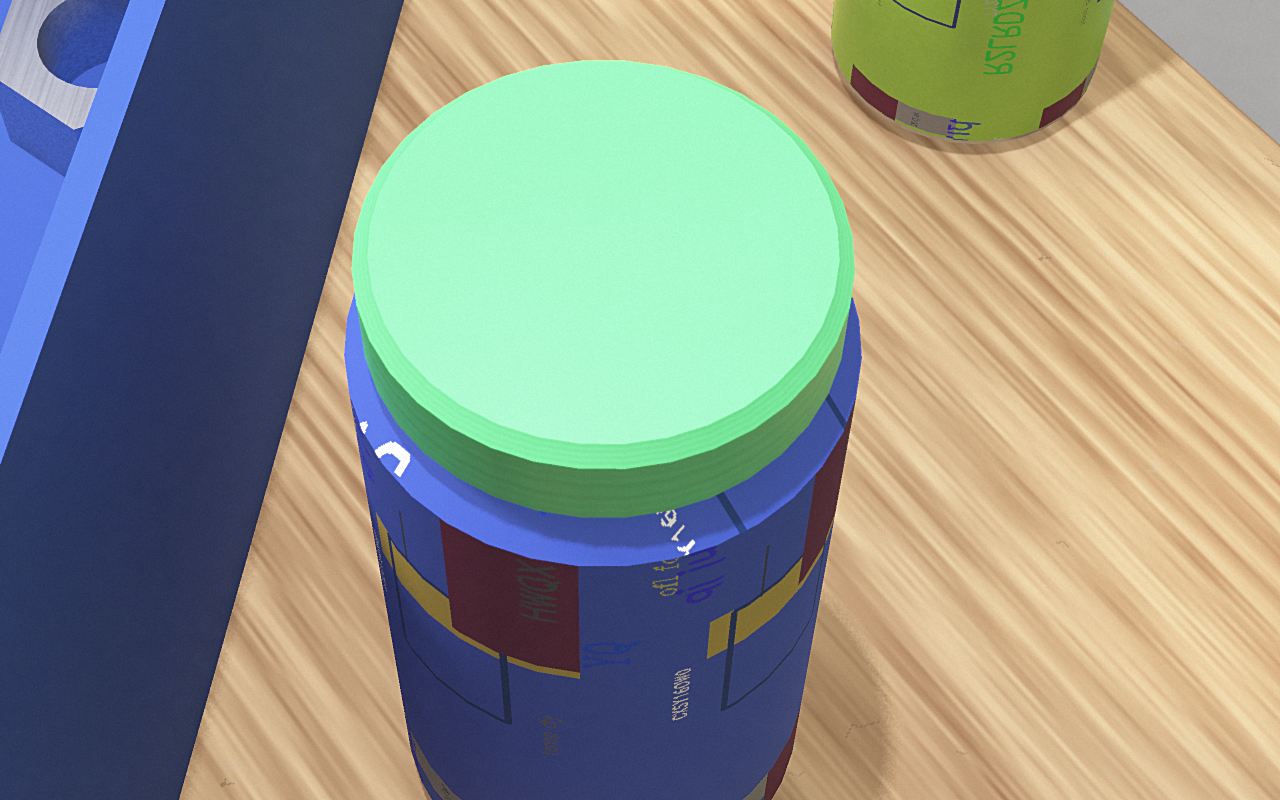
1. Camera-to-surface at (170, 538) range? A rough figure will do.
~34 cm
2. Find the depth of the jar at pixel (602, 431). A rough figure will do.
~25 cm
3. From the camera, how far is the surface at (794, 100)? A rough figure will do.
~45 cm
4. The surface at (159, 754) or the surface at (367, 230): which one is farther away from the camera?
the surface at (159, 754)
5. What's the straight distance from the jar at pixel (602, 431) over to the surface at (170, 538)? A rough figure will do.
~11 cm
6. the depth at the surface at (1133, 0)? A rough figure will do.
~163 cm
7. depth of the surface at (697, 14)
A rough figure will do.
~46 cm
